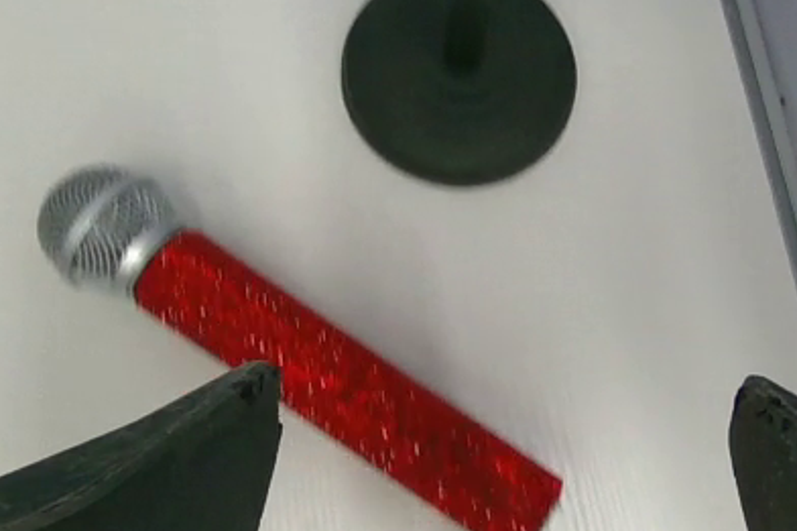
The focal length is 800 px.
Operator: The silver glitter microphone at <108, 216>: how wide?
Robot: Roughly 46 mm
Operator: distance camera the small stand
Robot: Roughly 355 mm
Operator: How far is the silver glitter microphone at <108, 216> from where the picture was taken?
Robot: Roughly 296 mm
